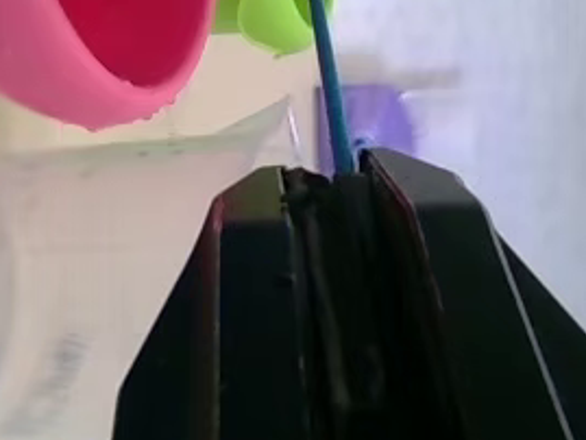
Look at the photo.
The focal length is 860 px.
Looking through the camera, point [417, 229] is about 0.072 metres away.
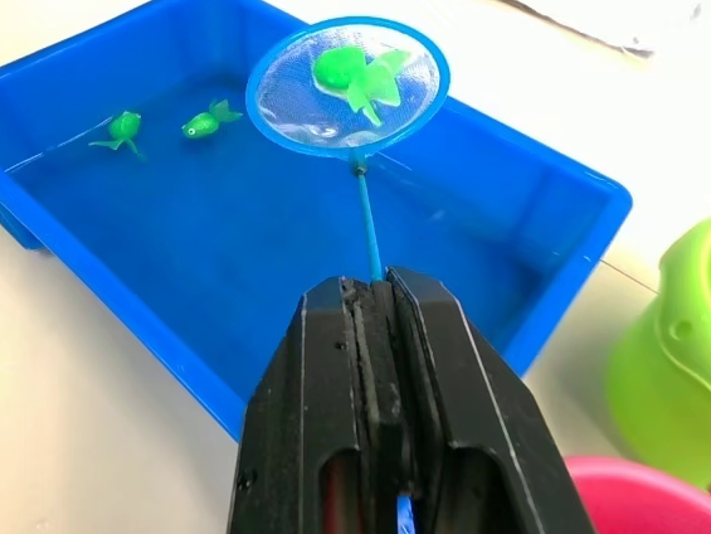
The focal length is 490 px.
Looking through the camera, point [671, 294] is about 0.179 metres away.
